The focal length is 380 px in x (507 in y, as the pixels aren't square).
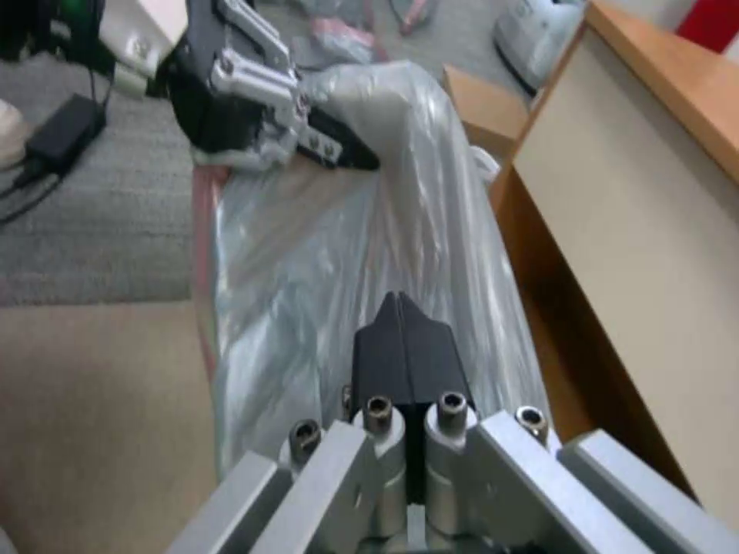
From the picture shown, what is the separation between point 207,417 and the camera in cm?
49.9

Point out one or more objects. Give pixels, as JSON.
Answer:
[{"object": "bag", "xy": [308, 254]}]

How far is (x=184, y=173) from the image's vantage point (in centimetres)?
68.0
